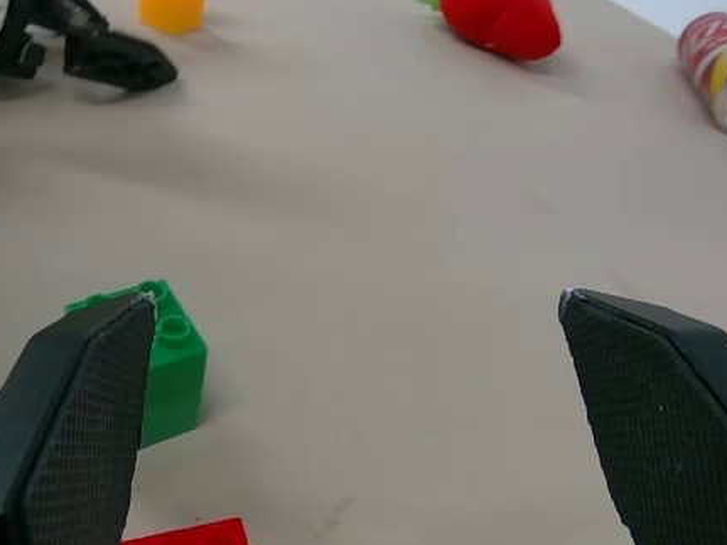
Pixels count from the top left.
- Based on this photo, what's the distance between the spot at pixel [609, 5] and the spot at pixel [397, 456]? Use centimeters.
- 65.3 cm.
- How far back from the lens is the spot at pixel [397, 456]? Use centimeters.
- 21.5 cm.
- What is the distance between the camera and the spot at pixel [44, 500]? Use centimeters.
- 6.1 cm.
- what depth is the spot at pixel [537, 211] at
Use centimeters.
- 35.2 cm.
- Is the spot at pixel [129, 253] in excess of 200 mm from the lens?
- Yes.
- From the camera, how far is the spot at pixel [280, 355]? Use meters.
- 0.235 m.
